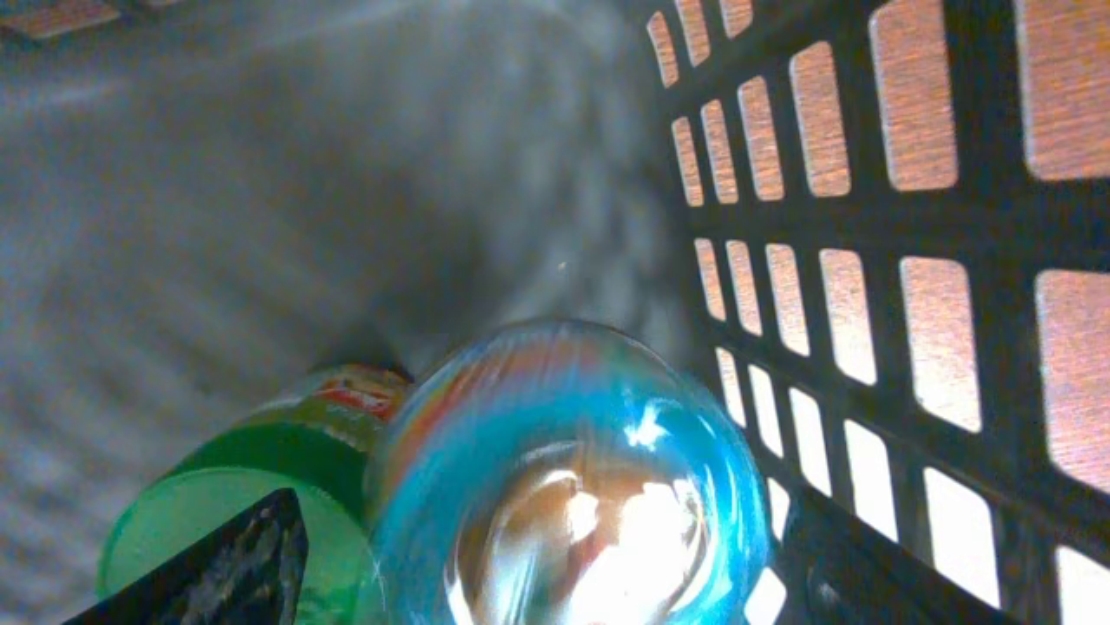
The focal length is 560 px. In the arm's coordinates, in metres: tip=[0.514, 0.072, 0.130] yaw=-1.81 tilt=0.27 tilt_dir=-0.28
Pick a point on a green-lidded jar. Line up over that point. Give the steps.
Green-lidded jar: pixel (299, 445)
Where the gripper would land: (548, 517)
Error right in the picture: about -0.057 m
Error up in the picture: about -0.002 m
Picture right, in the arm's axes = (cos(yaw), sin(yaw)) = (cos(-1.81), sin(-1.81)) = (-0.237, -0.972)
Picture up, in the arm's axes = (-sin(yaw), cos(yaw)) = (0.972, -0.237)
Move = error right * picture right + error up * picture up = -0.057 * (-0.237, -0.972) + (-0.002) * (0.972, -0.237) = (0.012, 0.056) m
New position = tip + move = (0.514, 0.072) + (0.012, 0.056) = (0.526, 0.128) m
Length of the move = sqrt(0.012^2 + 0.056^2) = 0.057 m
Lined up already (within 0.02 m)? 0.057 >= 0.02, so no
